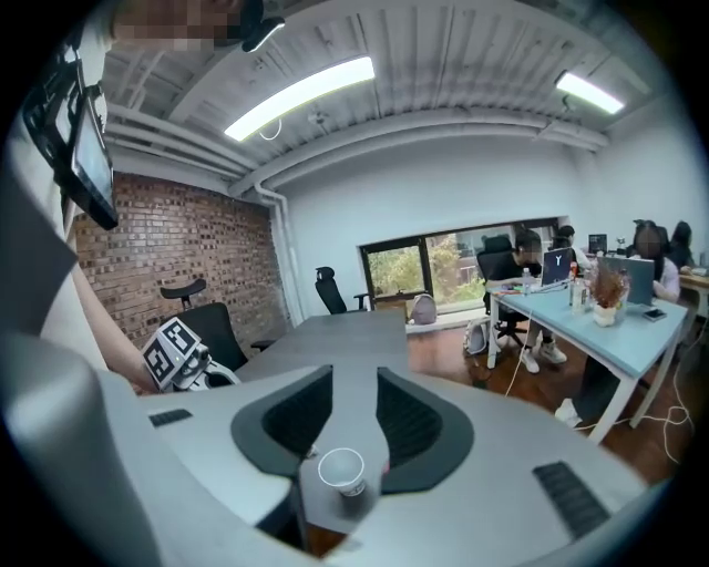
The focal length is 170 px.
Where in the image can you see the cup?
(342,471)

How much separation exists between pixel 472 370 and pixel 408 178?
7.396ft

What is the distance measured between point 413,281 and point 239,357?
85.52 inches

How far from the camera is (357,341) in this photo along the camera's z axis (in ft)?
2.651

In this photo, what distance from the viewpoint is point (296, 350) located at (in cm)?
81.0

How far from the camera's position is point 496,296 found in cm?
98.5

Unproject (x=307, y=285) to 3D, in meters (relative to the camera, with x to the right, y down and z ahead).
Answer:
(-0.742, 0.048, 2.455)

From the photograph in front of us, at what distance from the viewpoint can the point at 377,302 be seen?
7.732 feet

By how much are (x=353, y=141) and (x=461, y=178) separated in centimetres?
143.5

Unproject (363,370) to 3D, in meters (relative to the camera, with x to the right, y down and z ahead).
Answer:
(0.026, 0.326, 0.574)

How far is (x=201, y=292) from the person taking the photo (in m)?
1.281

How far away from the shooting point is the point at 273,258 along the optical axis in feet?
7.969

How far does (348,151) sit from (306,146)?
1.499 feet

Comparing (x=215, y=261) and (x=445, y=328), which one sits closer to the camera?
(x=215, y=261)

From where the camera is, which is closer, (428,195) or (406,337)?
(406,337)

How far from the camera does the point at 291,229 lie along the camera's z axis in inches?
92.74

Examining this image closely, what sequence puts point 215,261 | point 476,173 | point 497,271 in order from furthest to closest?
point 476,173, point 215,261, point 497,271

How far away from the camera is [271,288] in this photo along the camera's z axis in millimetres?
2322
